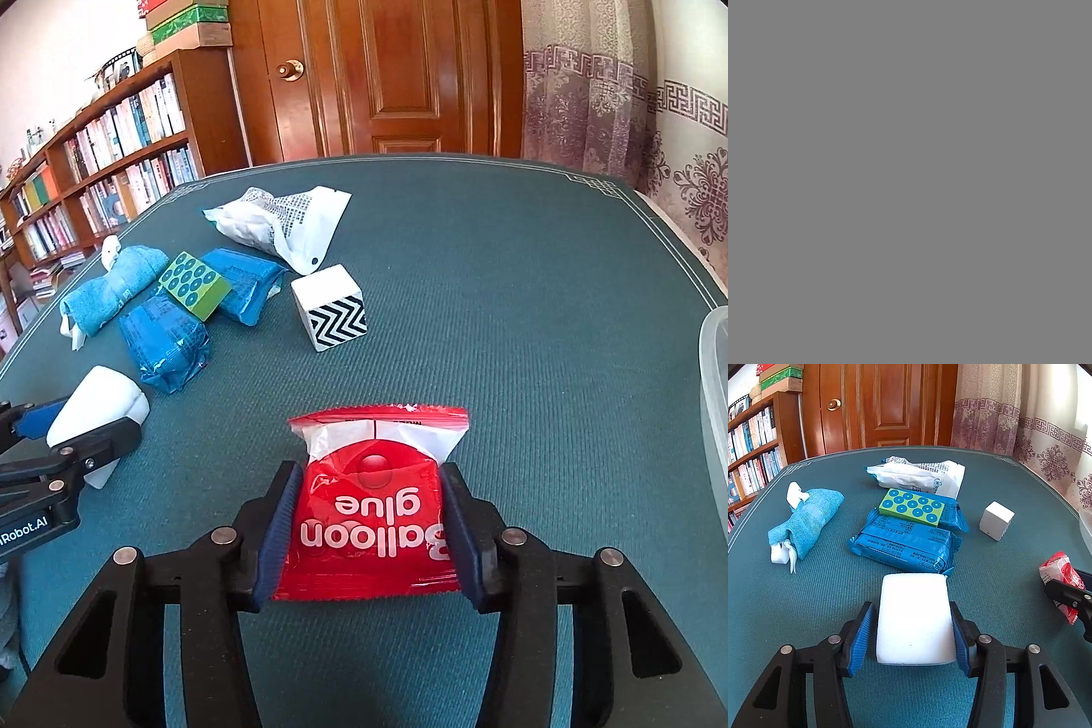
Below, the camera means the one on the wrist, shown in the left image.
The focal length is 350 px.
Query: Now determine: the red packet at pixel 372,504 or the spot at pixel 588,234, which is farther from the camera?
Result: The spot at pixel 588,234.
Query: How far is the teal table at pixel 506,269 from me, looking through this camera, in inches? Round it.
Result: 9 in.
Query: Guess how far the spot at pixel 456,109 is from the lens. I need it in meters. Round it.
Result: 0.72 m.
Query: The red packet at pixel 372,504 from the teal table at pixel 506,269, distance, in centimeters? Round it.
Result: 19 cm.
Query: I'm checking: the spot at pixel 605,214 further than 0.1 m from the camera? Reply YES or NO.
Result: YES.
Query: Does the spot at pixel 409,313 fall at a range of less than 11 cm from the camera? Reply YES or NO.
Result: NO.
